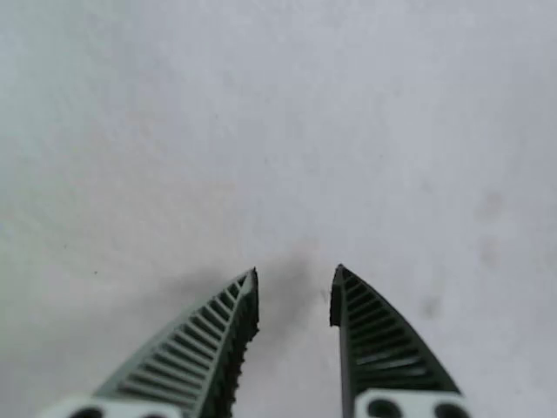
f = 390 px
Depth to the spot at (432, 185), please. 14 centimetres
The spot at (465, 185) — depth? 14 centimetres
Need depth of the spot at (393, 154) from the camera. 14 centimetres
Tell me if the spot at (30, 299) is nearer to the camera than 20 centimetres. Yes
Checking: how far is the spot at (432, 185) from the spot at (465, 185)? 1 centimetre
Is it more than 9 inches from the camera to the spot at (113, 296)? No
